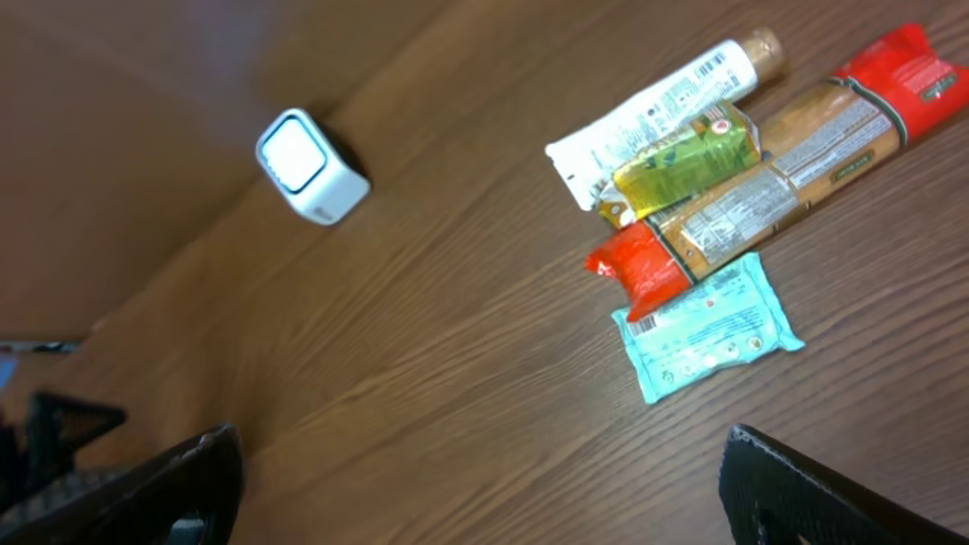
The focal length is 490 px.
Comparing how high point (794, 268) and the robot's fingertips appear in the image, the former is higher.
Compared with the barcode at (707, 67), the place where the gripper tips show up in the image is lower.
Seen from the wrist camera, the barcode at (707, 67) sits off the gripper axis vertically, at 6 centimeters up.
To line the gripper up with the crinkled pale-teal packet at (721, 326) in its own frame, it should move 20 centimeters right and 14 centimeters down.
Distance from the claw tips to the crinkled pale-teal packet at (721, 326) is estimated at 36 centimeters.
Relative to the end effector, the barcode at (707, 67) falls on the right.
